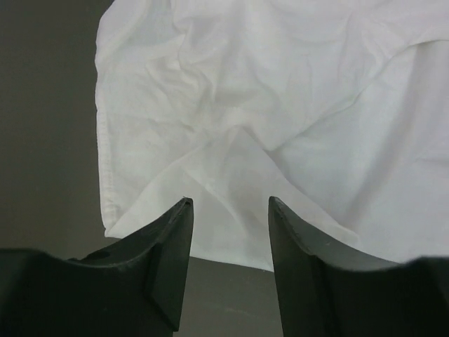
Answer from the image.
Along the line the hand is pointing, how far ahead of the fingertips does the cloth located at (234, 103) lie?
3.3in
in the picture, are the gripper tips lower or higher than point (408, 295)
higher
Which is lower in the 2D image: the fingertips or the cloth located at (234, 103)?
the fingertips
